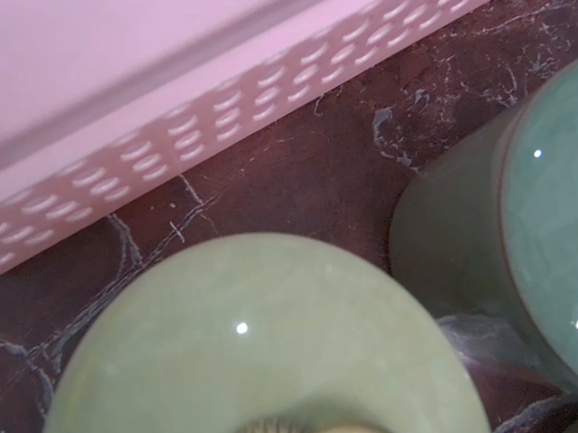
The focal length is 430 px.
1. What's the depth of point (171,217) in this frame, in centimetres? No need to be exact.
17 cm
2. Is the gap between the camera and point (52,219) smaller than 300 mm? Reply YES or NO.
YES
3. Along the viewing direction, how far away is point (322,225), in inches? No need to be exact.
7 in
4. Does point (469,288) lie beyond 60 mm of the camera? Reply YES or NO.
YES
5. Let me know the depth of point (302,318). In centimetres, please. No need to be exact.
7 cm
